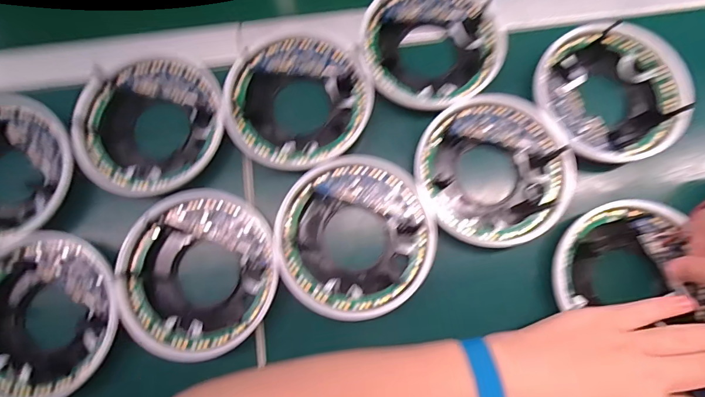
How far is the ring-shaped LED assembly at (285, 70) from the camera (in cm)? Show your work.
Edge pixels: (223, 101), (374, 101)
Real span ≈ 13.8 cm
Span in pixels = 374 − 223 = 151 px
Focal length ≈ 380 px
Depth = focal length × real span / span in pixels = 380 × 13.8 / 151 = 34.7 cm
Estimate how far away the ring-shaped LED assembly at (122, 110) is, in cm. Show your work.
Edge pixels: (70, 126), (223, 126)
Real span ≈ 13.7 cm
Span in pixels = 223 − 70 = 153 px
Depth = focal length × real span / span in pixels = 380 × 13.7 / 153 = 34.0 cm
